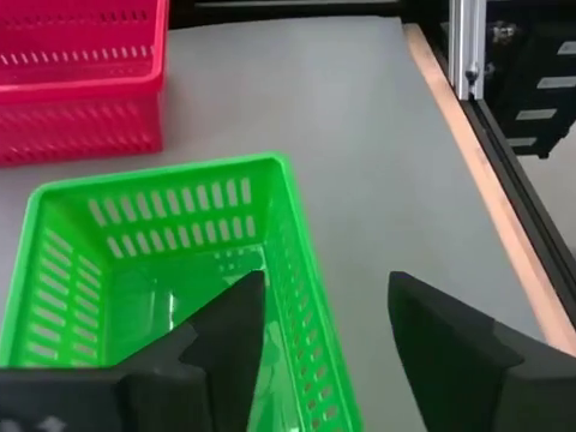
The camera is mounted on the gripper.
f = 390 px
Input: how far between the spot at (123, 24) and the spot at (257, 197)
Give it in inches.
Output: approximately 7.4 inches
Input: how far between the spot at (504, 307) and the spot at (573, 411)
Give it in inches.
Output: approximately 7.0 inches
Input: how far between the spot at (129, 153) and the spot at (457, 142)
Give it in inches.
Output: approximately 8.7 inches
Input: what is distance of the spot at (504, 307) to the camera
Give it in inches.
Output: approximately 7.9 inches
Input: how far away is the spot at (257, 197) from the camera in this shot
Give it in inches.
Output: approximately 7.5 inches
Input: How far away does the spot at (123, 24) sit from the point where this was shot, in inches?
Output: approximately 11.1 inches
